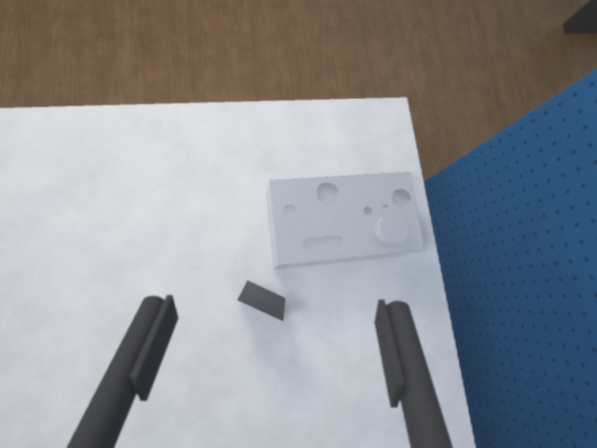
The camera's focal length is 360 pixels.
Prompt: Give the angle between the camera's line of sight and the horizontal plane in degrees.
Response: 75 degrees

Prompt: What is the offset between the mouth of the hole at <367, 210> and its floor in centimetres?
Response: 0.8 centimeters

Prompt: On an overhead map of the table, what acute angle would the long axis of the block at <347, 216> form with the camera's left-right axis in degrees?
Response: 7 degrees

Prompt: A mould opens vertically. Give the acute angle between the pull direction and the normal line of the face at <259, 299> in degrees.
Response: 70 degrees

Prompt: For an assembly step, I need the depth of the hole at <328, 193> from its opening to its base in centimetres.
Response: 1.1 centimeters

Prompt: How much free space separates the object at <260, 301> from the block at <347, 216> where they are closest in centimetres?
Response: 3.0 centimeters

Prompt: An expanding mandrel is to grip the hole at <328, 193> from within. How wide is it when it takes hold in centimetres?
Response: 3.4 centimeters

